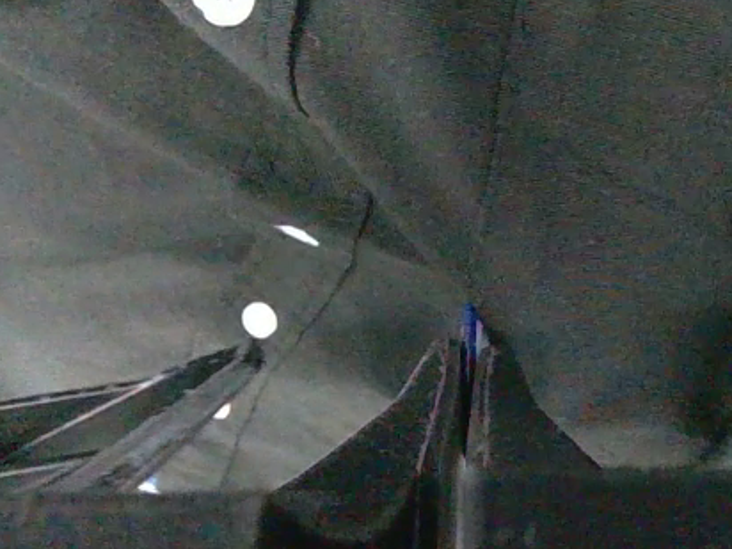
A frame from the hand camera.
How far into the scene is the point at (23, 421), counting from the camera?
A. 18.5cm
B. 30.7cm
A. 18.5cm
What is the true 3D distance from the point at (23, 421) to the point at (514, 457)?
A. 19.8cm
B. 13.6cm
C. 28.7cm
B. 13.6cm
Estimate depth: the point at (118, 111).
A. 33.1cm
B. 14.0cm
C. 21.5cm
C. 21.5cm
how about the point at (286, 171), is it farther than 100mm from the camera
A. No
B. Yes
B. Yes
